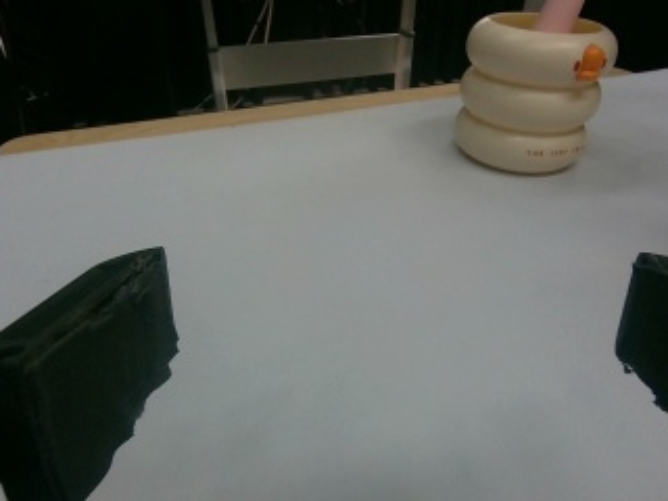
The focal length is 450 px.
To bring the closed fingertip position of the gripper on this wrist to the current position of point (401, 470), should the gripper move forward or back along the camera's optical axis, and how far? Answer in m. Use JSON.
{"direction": "forward", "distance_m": 0.047}

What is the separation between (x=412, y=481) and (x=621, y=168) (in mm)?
315

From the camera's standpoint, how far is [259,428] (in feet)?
0.569

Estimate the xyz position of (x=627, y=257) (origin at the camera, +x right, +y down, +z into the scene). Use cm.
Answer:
(17.2, 0.4, 25.7)

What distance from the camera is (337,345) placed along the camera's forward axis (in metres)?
0.206

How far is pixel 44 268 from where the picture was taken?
0.828 feet

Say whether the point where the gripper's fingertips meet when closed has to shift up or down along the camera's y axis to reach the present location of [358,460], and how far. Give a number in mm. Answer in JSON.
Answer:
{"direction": "down", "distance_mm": 68}

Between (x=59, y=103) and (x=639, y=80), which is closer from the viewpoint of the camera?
(x=639, y=80)

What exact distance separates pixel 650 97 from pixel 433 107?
254 mm

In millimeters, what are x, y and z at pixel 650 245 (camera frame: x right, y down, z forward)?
(193, -3, 267)

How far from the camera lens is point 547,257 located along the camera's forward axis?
10.12 inches

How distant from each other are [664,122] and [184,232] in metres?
0.456

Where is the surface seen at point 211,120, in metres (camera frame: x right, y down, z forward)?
(-0.128, -0.137, 0.482)

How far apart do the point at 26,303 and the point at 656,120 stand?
1.770 feet

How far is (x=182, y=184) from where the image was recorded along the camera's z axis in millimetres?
327

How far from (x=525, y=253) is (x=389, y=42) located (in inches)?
70.66

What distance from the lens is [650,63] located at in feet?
3.666

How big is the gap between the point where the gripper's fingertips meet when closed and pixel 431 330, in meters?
0.109

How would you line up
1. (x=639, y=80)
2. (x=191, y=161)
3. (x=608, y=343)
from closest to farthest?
(x=608, y=343) < (x=191, y=161) < (x=639, y=80)

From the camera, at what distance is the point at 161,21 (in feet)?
4.840

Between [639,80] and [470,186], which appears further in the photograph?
[639,80]

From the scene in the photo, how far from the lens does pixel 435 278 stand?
9.56 inches

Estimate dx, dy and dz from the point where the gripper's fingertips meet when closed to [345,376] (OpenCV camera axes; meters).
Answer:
(-0.009, 0.046, 0.079)

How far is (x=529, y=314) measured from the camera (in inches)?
8.71

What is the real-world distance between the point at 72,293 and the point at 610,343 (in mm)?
219

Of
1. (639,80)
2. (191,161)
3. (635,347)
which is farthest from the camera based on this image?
(639,80)

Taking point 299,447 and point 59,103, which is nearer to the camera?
point 299,447
